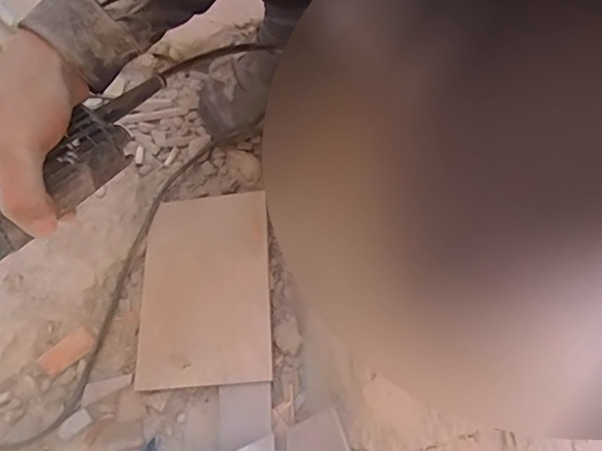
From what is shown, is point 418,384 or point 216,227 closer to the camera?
point 418,384

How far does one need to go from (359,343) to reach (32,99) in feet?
1.18

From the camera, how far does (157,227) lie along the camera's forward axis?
1.993ft

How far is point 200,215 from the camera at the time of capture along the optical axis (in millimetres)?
611

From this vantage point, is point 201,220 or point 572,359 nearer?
point 572,359

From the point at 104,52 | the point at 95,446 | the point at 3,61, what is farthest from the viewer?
the point at 95,446

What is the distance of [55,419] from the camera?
51.1 centimetres

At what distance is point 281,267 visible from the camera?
1.975ft

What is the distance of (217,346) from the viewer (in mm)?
530

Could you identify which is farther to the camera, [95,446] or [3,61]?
[95,446]

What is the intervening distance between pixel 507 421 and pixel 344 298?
0.19 m

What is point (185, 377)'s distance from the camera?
519 mm

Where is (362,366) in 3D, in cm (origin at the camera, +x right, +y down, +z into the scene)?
(6.0, 13.7, 48.8)

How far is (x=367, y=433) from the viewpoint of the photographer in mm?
462

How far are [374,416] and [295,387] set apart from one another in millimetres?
95

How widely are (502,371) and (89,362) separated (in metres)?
0.42

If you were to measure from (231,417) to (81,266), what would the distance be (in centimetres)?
24.0

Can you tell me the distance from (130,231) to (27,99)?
33.7 centimetres

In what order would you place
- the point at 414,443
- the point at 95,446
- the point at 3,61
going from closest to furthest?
the point at 3,61, the point at 414,443, the point at 95,446

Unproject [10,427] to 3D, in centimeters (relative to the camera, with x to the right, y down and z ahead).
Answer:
(-29.1, 20.2, 50.2)

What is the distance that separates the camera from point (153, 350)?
535mm

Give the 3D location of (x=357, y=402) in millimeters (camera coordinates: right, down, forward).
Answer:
(54, 169, 478)

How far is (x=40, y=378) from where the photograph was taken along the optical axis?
0.52 metres
